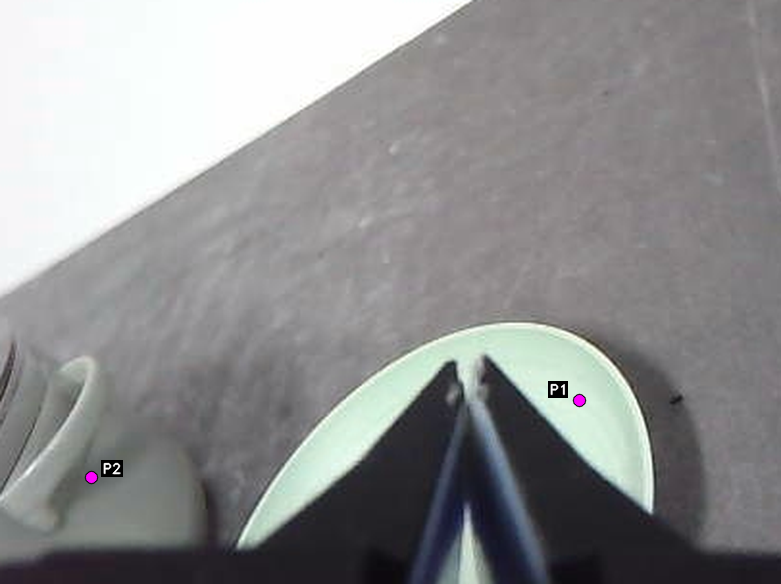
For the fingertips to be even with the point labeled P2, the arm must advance 174 millimetres.
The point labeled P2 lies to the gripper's left.
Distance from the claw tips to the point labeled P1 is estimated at 221 millimetres.
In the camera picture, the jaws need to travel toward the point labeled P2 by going down.
